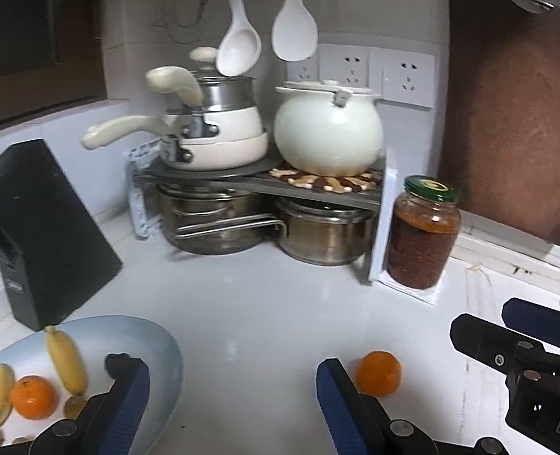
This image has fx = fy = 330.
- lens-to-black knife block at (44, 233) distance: 0.312 m.
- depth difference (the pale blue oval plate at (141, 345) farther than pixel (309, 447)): 0.081 m.
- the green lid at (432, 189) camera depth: 0.403 m.
